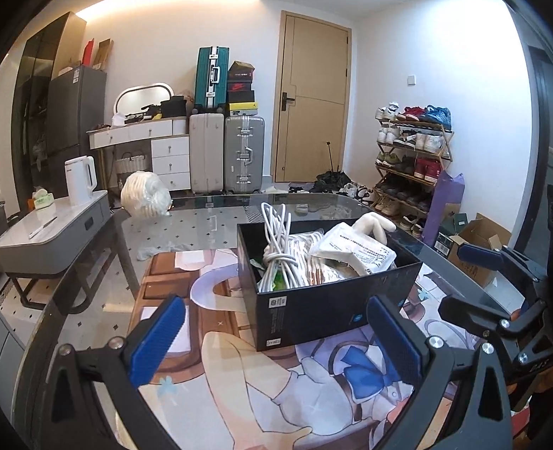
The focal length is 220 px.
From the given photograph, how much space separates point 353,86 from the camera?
7.228 feet

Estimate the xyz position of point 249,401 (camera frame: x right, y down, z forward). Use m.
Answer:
(-0.021, 0.137, 0.126)

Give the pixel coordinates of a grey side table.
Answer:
[52, 238]

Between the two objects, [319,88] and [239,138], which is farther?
[319,88]

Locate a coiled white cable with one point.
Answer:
(278, 245)

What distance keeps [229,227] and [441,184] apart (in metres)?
1.414

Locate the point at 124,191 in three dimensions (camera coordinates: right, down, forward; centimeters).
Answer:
(-32.7, -7.5, 38.2)

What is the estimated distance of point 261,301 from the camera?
0.148 m

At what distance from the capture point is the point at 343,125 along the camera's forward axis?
2455 millimetres

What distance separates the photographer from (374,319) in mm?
92

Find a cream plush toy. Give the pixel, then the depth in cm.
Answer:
(375, 224), 24.3 cm

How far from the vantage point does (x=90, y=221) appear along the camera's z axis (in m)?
0.733

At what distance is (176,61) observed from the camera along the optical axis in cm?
160.1

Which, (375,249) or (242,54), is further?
(242,54)

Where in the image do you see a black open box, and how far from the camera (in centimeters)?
(314, 316), 16.9 centimeters

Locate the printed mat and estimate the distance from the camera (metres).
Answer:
[214,380], 0.141 metres

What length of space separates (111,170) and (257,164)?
1.524 m

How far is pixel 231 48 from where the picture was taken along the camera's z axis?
1.706 m

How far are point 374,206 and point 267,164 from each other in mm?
1271

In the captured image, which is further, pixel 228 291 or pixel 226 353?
pixel 228 291

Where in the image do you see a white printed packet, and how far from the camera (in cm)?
(352, 248), 22.5 cm

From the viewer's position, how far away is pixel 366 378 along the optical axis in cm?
14.5

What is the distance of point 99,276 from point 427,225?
66.19 inches
